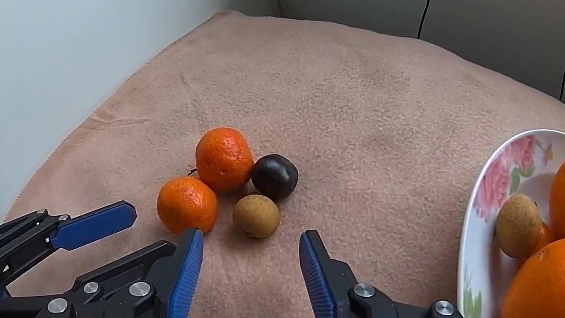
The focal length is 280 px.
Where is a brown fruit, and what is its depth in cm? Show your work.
Location: (255, 217)
Edges: (237, 202), (276, 230)
Apparent size = sqrt((276 - 237)^2 + (230 - 202)^2) = 48 px
True size ≈ 2.6 cm
Distance = focal length * true size / apparent size = 280 * 2.6 / 48 = 15.2 cm
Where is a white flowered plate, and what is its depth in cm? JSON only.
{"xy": [487, 187], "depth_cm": 10.1}
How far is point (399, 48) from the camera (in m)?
0.216
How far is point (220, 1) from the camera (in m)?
0.363
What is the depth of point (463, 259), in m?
0.085
